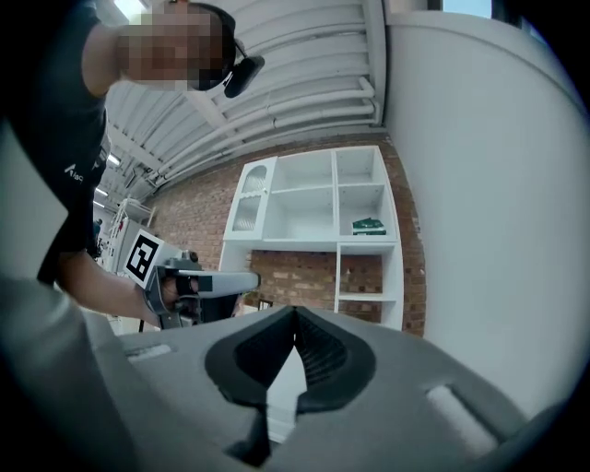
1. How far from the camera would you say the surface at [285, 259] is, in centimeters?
~106.7 cm
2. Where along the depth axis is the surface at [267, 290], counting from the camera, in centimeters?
~101.7 cm
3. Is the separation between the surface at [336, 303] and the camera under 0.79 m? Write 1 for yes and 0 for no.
1
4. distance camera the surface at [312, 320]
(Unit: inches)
~3.1 in
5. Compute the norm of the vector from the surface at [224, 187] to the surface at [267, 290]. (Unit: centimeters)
~140.5 cm
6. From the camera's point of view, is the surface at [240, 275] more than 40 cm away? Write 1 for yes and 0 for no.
0
